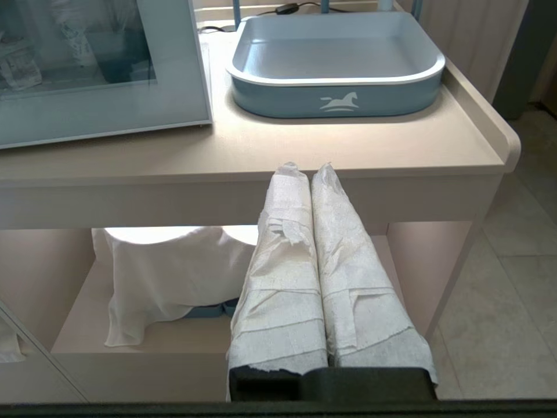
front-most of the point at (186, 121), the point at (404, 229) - the point at (186, 121)
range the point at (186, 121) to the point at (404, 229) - 23 inches
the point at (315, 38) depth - 31 inches
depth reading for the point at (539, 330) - 49 inches
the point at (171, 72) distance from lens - 19 inches
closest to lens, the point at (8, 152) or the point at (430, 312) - the point at (8, 152)
